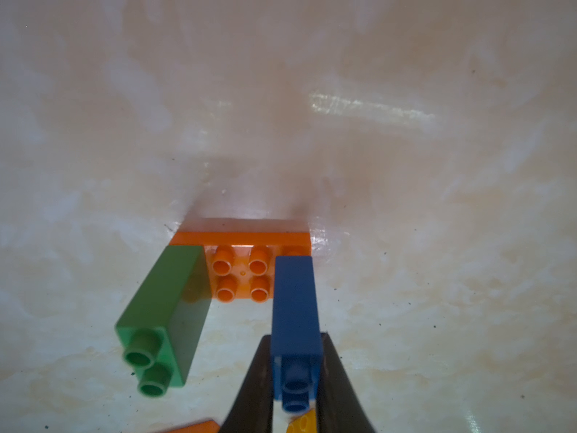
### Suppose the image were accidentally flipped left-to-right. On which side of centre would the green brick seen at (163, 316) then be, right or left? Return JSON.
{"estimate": "right"}

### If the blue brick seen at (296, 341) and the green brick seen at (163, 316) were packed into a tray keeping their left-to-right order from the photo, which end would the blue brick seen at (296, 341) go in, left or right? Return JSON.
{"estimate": "right"}

